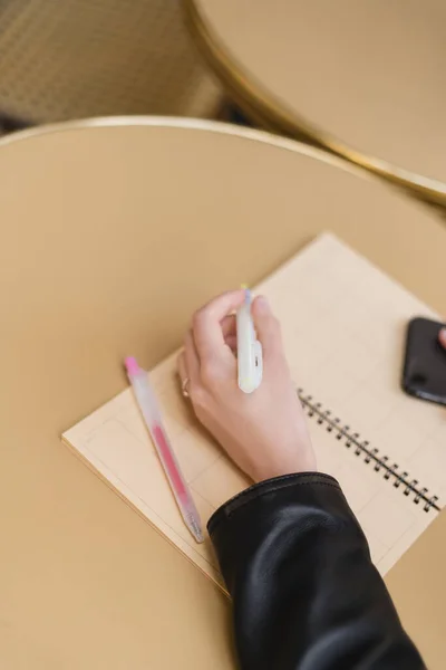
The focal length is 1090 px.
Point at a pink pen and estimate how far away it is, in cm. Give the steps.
Pixel: (163, 447)
Edge pixels: (129, 357), (201, 541)
Span in pixels = sqrt((201 - 129)**2 + (541 - 357)**2) = 198 px
Actual span ~ 14.0 cm
Distance from the camera = focal length * actual span / span in pixels = 1090 * 14.0 / 198 = 77.1 cm
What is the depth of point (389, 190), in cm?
100.3
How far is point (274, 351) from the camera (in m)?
0.811
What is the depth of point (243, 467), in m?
0.774
